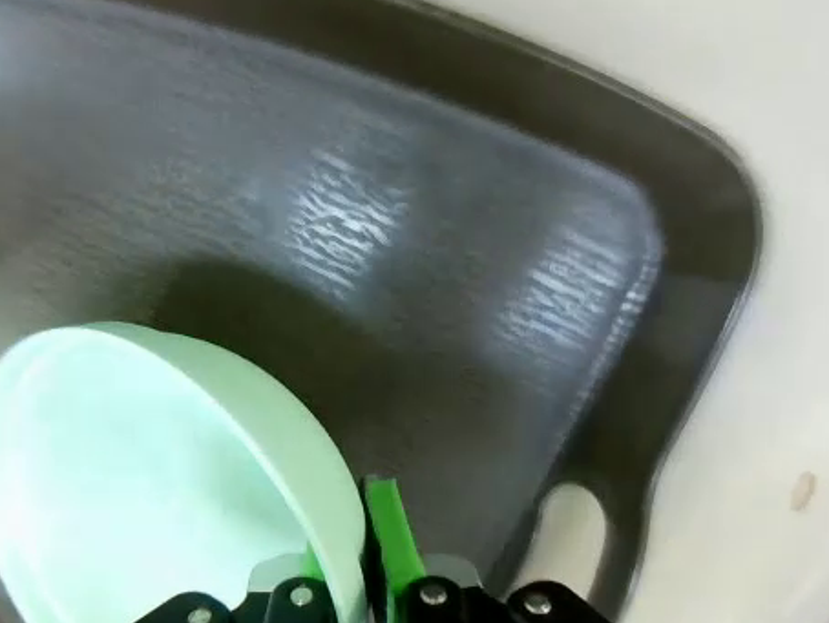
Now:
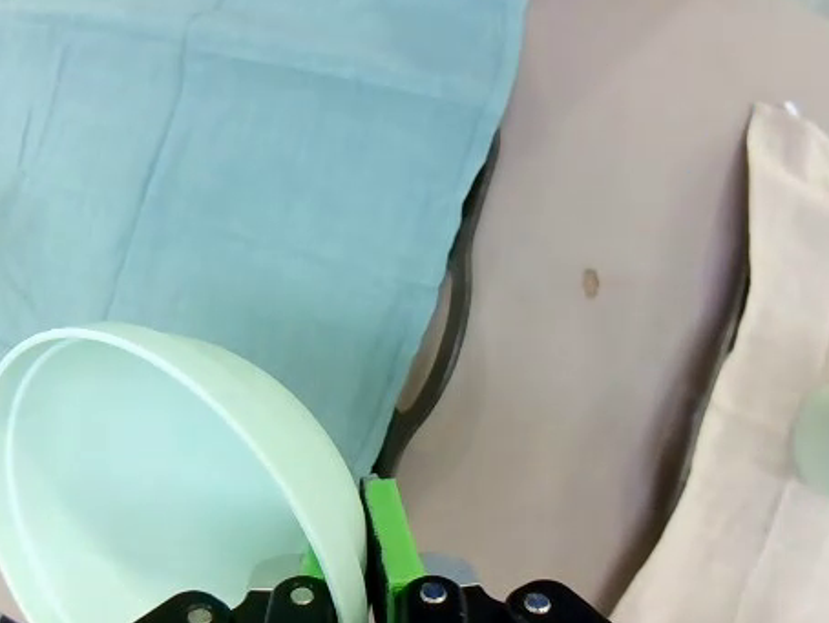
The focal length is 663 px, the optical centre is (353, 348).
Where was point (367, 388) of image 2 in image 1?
out of view
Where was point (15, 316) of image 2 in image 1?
out of view
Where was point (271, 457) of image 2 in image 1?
moved
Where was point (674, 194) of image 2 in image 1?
out of view
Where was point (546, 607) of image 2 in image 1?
on the gripper
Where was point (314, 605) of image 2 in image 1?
on the gripper
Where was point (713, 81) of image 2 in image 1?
out of view
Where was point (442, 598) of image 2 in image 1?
on the gripper
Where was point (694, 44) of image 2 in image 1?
out of view
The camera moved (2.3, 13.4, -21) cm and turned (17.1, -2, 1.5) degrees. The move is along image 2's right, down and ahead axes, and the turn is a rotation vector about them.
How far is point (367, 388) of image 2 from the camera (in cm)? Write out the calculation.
Match in image 1: out of view, so can't triangulate
Depth by eye ≈ 38.2 cm
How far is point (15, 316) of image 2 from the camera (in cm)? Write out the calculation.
Match in image 1: out of view, so can't triangulate
Depth by eye ≈ 42.0 cm
